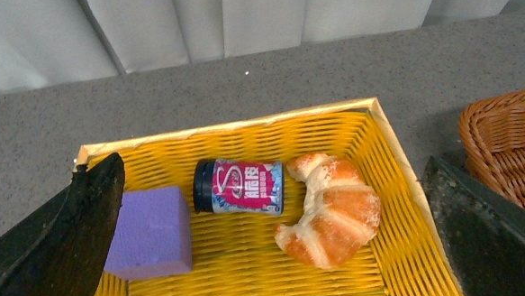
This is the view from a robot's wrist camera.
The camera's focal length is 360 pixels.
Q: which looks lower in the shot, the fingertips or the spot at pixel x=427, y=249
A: the spot at pixel x=427, y=249
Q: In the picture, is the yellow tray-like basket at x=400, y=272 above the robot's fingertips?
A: no
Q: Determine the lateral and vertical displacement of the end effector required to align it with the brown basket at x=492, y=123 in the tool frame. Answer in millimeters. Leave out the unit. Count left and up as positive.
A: [-229, -116]
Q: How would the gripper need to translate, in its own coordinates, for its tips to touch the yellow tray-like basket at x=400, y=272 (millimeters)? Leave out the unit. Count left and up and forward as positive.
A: [-121, -195, +100]
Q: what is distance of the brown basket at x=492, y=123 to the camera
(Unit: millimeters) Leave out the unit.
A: 332
